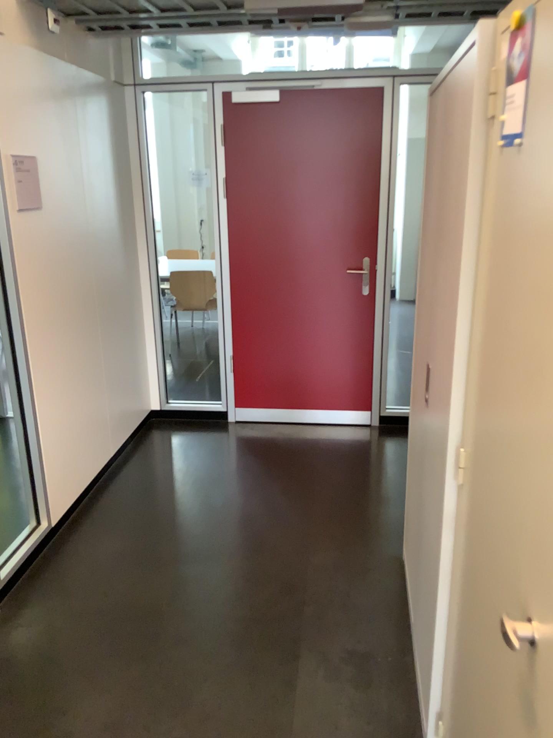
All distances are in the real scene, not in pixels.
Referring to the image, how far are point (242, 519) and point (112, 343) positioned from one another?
4.20ft

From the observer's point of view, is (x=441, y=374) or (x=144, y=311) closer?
(x=441, y=374)

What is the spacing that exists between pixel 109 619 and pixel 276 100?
114 inches

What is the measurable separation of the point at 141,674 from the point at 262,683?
41 centimetres

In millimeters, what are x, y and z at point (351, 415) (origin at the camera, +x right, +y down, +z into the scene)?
(518, 369, 4148)

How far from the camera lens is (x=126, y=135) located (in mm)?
3564

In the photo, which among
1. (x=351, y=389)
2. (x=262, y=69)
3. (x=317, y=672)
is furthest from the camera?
(x=351, y=389)

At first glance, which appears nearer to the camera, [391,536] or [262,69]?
[391,536]

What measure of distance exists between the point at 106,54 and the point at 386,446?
2774mm

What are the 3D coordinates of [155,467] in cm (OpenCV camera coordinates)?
(-70, 62, 358)

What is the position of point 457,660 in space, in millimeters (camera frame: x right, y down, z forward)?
(412, 675, 1376)

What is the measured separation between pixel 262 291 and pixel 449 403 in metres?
2.61

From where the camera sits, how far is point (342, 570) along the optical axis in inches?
102

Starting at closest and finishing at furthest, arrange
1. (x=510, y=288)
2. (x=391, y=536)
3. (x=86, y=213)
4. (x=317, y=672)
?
(x=510, y=288) → (x=317, y=672) → (x=391, y=536) → (x=86, y=213)

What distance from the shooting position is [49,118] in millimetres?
2711

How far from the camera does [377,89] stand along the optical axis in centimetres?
354

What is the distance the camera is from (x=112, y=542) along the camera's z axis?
2.81m

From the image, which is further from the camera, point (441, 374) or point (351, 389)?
point (351, 389)

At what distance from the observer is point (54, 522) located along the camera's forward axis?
111 inches

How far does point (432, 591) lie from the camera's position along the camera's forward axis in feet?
5.82

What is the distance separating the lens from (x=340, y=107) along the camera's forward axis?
3.59 meters

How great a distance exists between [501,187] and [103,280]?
2.64m

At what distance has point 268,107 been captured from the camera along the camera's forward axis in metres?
3.62
